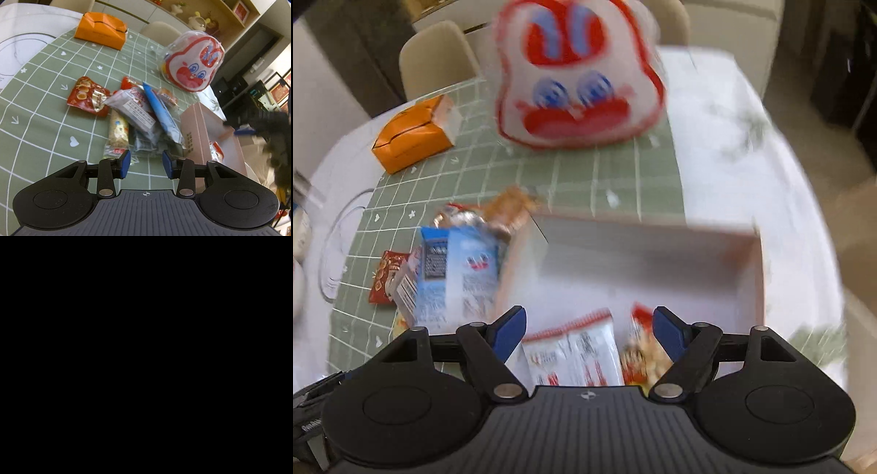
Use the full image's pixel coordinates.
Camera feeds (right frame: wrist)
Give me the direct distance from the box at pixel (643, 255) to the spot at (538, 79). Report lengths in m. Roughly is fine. Roughly 0.21 m.
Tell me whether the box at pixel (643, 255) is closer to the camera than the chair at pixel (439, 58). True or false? true
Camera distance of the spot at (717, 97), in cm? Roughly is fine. About 34 cm.
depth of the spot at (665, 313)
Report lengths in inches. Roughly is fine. I'd say 5 in.
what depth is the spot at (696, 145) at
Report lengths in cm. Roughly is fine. About 30 cm.
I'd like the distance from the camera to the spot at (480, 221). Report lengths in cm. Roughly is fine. Depth: 30 cm.
